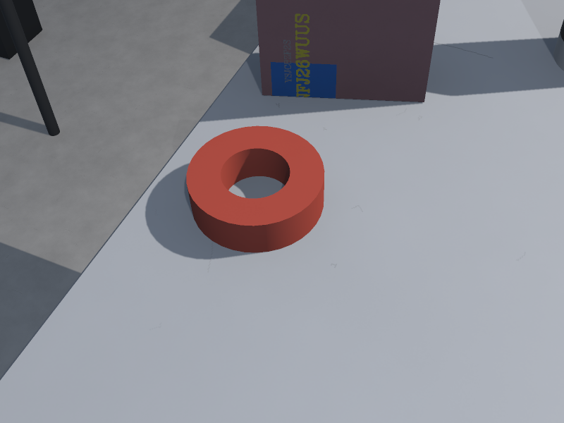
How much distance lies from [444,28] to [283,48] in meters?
0.12

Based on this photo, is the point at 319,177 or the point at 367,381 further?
the point at 319,177

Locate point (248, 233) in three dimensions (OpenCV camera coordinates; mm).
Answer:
(-15, 9, 304)

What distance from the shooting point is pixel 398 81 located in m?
0.37

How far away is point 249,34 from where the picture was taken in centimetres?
195.7

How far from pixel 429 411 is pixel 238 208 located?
4.55 inches

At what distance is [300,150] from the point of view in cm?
32.9

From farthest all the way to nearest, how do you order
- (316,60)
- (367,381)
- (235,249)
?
(316,60), (235,249), (367,381)

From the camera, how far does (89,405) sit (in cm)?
26.8

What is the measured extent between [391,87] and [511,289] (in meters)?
0.13

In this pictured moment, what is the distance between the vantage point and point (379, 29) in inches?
13.58

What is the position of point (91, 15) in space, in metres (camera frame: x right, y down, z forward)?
(-0.559, -0.575, 2.044)

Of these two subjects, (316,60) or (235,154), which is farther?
(316,60)

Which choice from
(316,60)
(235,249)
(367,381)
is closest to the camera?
(367,381)

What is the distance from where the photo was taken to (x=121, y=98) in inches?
70.54

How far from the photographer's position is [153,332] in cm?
28.9

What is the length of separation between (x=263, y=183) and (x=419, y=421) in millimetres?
137

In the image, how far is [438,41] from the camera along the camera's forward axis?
1.355 ft

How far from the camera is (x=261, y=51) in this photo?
362 millimetres

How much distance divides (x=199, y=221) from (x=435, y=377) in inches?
4.88

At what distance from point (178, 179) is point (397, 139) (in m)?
0.11

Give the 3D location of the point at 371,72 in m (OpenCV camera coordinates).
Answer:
(0.047, -0.073, 0.366)

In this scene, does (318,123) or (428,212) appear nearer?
(428,212)
